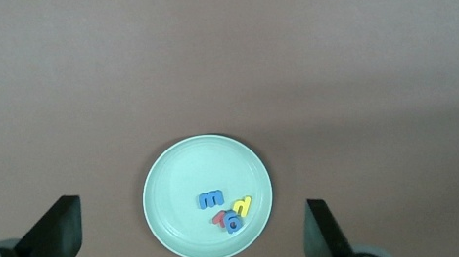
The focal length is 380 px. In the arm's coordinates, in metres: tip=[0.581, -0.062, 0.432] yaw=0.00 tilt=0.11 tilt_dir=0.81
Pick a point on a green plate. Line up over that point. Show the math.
Green plate: pixel (200, 164)
Going straight down, the gripper lands at: (189, 113)
Error right in the picture ≈ 0.015 m
Error up in the picture ≈ -0.082 m
Picture right, in the arm's axes = (cos(yaw), sin(yaw)) = (cos(0.00), sin(0.00)) = (1.000, 0.000)
Picture up, in the arm's axes = (-sin(yaw), cos(yaw)) = (0.000, 1.000)
Move = error right × picture right + error up × picture up = 0.015 × (1.000, 0.000) + (-0.082) × (0.000, 1.000) = (0.015, -0.082) m
New position = tip + move = (0.581, -0.062) + (0.015, -0.082) = (0.596, -0.144) m
Length of the move = √(0.015² + (-0.082)²) = 0.083 m
Already lined up (within 0.02 m)? 0.083 ≥ 0.02, so no
